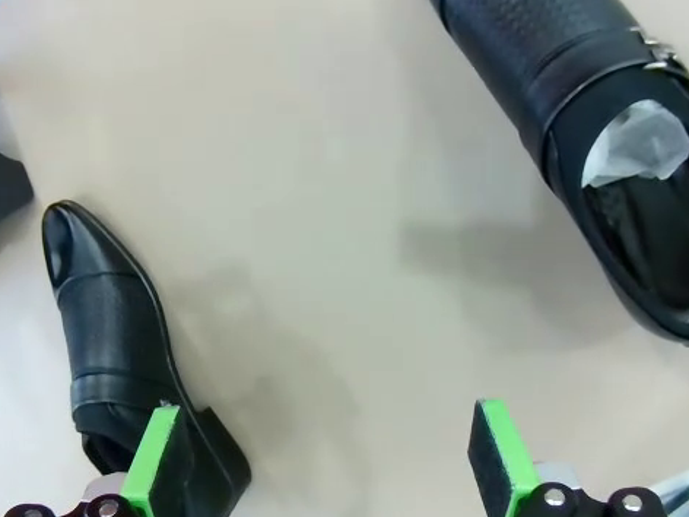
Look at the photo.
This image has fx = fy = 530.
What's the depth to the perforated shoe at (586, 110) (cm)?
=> 18.0 centimetres
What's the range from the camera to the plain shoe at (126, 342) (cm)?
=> 34.0 centimetres
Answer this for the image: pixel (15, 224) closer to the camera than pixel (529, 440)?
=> no
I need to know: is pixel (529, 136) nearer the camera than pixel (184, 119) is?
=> yes
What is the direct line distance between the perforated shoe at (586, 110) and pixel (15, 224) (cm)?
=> 47.1 centimetres
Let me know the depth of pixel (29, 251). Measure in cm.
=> 42.9 centimetres
